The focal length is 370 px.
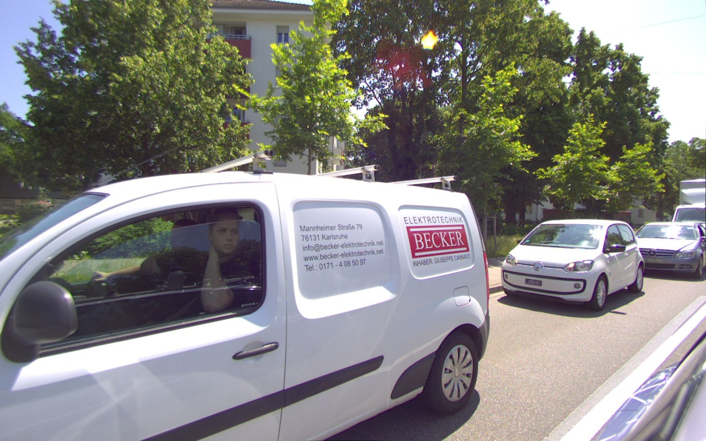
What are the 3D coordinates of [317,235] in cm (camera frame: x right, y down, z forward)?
(-18, 10, 209)

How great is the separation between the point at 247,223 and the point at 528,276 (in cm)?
587

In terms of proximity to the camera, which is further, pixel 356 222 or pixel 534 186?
pixel 534 186

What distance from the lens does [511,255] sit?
706 cm

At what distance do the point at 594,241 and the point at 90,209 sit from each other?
8.20 meters

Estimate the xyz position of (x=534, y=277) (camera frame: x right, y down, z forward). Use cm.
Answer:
(322, 101, 632)

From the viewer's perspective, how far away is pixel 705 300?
6688mm

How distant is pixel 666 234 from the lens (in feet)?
36.9

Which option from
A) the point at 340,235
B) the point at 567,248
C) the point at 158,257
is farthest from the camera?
the point at 567,248

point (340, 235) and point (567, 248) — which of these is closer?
point (340, 235)

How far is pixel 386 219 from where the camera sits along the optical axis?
2.55m

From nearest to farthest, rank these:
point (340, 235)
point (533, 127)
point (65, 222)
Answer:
point (65, 222) < point (340, 235) < point (533, 127)

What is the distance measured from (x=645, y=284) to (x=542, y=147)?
61.1ft

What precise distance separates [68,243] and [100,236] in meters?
0.11

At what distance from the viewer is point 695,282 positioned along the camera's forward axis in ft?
28.7

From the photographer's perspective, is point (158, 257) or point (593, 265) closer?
point (158, 257)

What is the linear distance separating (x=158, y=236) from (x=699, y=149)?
66.9m

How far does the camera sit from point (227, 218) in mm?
2087

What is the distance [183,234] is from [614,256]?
282 inches

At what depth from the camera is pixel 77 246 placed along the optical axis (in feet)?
5.20

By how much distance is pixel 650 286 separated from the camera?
26.2 ft

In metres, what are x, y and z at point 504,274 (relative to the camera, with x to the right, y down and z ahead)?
(2.95, 1.06, 6.90)

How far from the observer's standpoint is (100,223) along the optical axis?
1507 millimetres
